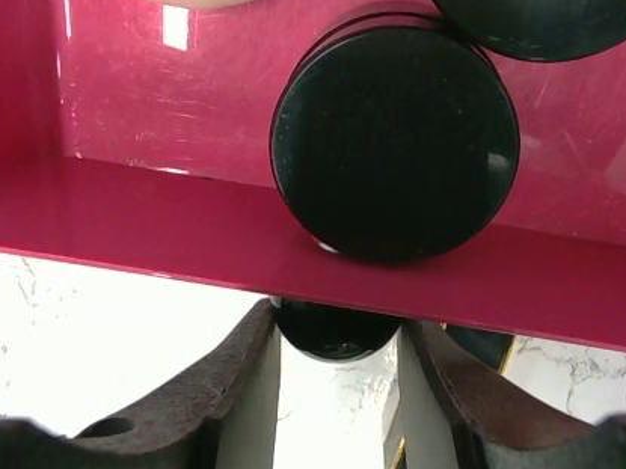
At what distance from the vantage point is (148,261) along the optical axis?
11.1 centimetres

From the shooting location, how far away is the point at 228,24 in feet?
0.431

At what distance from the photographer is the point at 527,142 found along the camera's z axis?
0.133 m

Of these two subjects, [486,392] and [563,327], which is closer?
[486,392]

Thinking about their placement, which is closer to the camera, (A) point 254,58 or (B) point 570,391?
(A) point 254,58

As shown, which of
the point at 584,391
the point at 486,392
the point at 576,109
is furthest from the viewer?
the point at 584,391

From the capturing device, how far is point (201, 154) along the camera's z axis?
14.4 cm

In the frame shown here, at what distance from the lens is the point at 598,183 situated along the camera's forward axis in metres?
0.136

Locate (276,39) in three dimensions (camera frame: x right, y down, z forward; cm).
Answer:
(-0.8, -4.3, 13.1)

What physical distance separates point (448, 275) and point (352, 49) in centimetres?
4.9

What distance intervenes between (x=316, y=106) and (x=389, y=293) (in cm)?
3.7

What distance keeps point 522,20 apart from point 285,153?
45 millimetres

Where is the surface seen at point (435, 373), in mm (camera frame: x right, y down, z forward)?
(20, 22, 94)

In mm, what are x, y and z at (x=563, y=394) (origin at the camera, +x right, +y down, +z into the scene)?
(84, 54, 193)

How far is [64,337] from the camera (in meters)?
0.205

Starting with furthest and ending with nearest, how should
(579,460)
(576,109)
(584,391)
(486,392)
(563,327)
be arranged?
(584,391) > (576,109) > (563,327) > (486,392) > (579,460)

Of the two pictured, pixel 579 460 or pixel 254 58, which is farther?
pixel 254 58

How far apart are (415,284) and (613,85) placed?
2.53 inches

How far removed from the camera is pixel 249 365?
0.100m

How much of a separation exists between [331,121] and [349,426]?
134mm

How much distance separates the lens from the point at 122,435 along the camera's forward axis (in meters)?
0.071

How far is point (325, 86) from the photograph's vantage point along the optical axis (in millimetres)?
98
